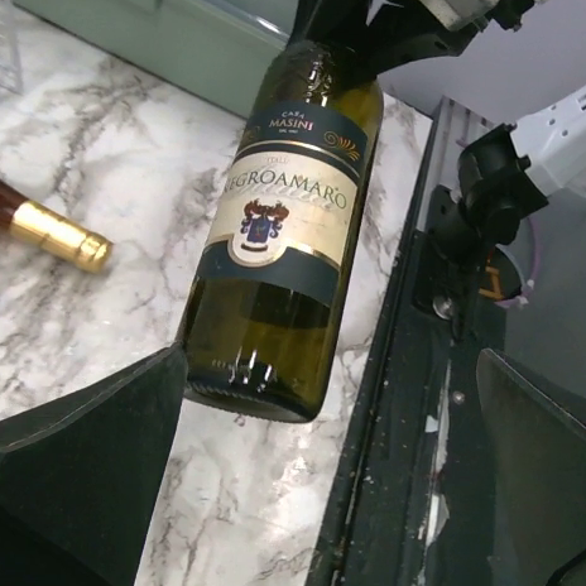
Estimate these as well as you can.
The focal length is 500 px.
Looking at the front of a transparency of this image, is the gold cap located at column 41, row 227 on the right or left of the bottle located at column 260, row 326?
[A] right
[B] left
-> B
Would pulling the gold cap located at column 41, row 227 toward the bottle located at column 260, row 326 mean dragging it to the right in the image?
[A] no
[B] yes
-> B
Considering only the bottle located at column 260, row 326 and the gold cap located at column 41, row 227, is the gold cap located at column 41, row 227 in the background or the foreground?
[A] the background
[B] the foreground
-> A
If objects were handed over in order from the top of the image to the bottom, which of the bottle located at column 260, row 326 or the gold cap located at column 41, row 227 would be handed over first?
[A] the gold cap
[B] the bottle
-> A
